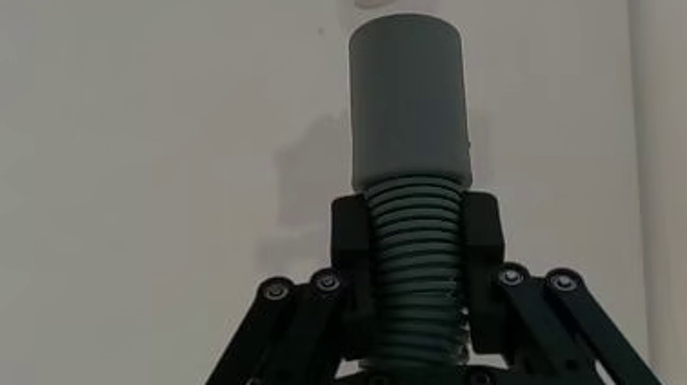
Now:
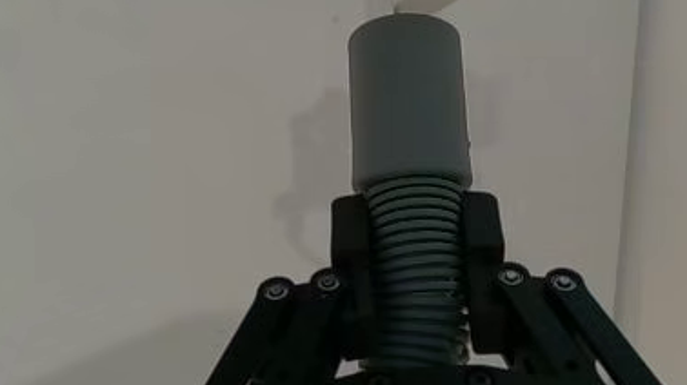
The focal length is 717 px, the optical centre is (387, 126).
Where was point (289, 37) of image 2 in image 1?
[269, 59]
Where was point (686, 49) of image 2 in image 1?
[673, 34]
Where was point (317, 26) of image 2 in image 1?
[296, 45]
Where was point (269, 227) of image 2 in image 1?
[268, 257]
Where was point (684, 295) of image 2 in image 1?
out of view
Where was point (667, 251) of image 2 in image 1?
[682, 242]
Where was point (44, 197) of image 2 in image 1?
[29, 247]
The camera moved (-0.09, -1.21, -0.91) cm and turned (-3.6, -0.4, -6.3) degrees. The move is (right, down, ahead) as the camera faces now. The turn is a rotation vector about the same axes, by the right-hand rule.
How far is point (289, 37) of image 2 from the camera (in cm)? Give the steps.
Match in image 1: (269, 59)
Lens distortion: small
With the camera's turn undone = (269, 59) rotated by (3.6, 0.4, 6.3) degrees = (284, 1)
Disparity in y = 1 - 37 = -36 px
Pixels from centre = 1 - 126 = -125 px
Depth = (focal length · move down - pixels from centre · move ahead) / disparity = (717 · (-1.21) - (-125) · (-0.91)) / (-36) = (-867.57 - 113.75) / (-36) = -981.32 / (-36) = 27.3 cm
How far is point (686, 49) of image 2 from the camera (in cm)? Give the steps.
Match in image 1: (673, 34)
Lens distortion: small
With the camera's turn undone = (673, 34) rotated by (3.6, 0.4, 6.3) degrees = (692, 20)
Disparity in y = 20 - 49 = -29 px
Pixels from centre = 20 - 126 = -106 px
Depth = (focal length · move down - pixels from centre · move ahead) / disparity = (717 · (-1.21) - (-106) · (-0.91)) / (-29) = (-867.57 - 96.46) / (-29) = -964.03 / (-29) = 33.2 cm
